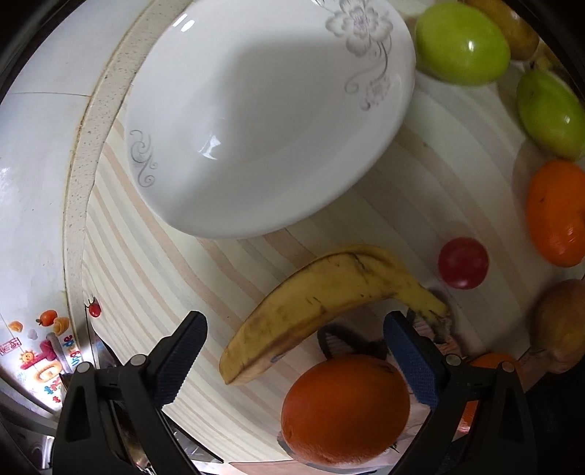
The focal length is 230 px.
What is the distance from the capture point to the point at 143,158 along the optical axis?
16.4 centimetres

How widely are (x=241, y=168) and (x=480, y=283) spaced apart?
18.9cm

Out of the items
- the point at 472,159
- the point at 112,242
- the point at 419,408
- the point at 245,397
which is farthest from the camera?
the point at 112,242

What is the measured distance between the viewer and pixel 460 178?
114 mm

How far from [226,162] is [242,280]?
9.8 centimetres

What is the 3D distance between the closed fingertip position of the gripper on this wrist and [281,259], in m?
0.047

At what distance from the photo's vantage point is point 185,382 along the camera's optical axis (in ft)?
0.889

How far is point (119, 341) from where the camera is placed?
0.342 m

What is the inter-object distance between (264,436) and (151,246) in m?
0.305

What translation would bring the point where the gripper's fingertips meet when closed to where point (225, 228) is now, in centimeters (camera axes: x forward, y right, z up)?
(0.9, -4.4, 4.8)

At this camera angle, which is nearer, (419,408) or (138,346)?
(419,408)

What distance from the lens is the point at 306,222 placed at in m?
0.156

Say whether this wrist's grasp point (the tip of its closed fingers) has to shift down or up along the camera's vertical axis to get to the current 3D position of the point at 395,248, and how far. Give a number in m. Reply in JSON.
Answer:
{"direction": "up", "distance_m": 0.035}

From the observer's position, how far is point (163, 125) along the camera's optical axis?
15.9 cm

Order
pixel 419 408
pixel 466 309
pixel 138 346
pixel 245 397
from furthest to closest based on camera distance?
pixel 138 346 → pixel 245 397 → pixel 419 408 → pixel 466 309

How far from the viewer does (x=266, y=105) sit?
0.469 feet

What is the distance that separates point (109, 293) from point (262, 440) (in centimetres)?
36.3

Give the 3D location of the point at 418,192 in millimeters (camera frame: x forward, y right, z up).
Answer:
(127, 80, 36)

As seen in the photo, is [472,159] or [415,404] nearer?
[472,159]

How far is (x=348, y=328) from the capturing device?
163 mm

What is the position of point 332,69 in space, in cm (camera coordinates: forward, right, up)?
(12.3, 2.7, 13.0)

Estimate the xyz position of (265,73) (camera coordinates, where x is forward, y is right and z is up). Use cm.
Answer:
(13.8, -2.3, 13.9)

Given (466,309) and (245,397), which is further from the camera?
(245,397)

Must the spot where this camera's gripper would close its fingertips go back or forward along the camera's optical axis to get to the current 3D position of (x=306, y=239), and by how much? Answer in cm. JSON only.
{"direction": "forward", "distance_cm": 2.8}

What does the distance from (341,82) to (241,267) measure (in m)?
0.162

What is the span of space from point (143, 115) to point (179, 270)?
0.163 meters

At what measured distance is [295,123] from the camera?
140 mm
